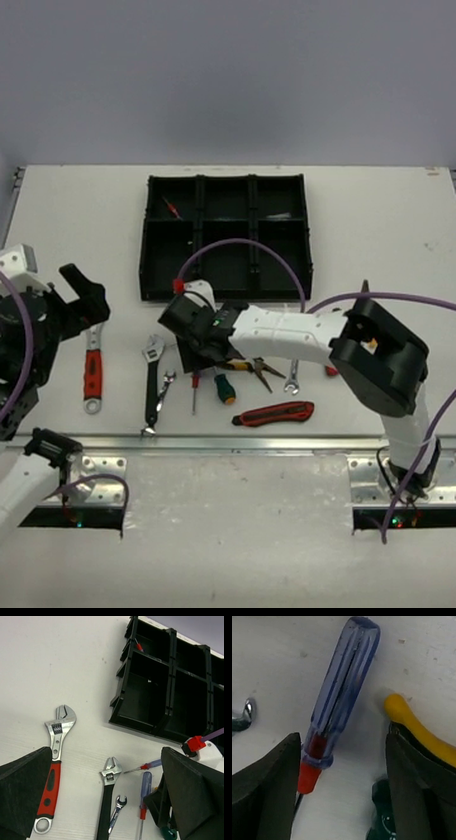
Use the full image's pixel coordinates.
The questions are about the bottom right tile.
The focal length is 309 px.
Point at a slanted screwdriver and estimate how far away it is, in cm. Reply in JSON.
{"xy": [340, 682], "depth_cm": 15.0}
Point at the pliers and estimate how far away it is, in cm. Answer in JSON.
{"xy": [447, 756], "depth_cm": 15.9}
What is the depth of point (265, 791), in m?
0.086
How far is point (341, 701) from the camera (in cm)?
15.2
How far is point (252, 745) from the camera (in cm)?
18.2
